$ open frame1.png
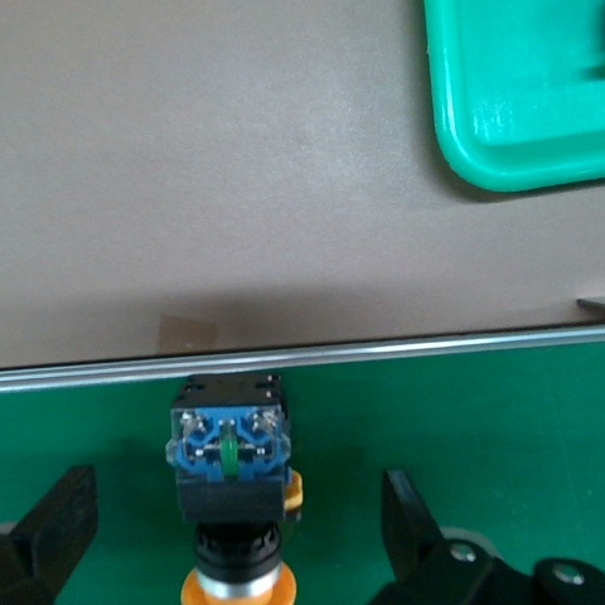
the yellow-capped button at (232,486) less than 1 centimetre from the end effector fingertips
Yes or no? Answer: No
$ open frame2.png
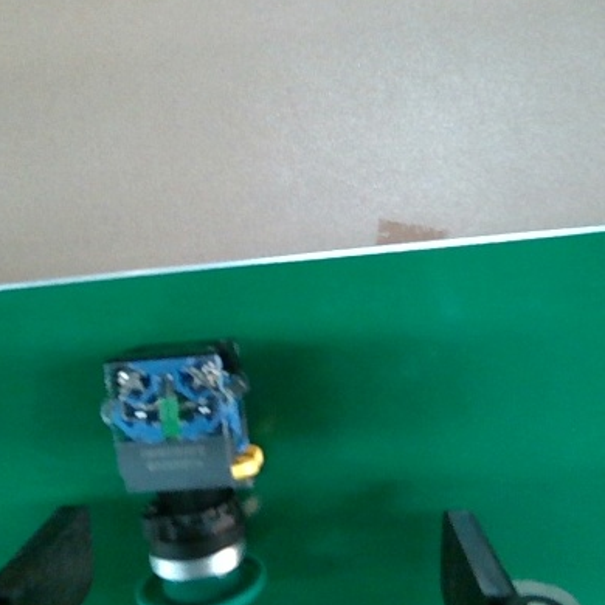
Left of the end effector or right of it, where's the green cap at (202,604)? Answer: Hmm, left.
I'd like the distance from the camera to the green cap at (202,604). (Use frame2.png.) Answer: 19.4 centimetres.
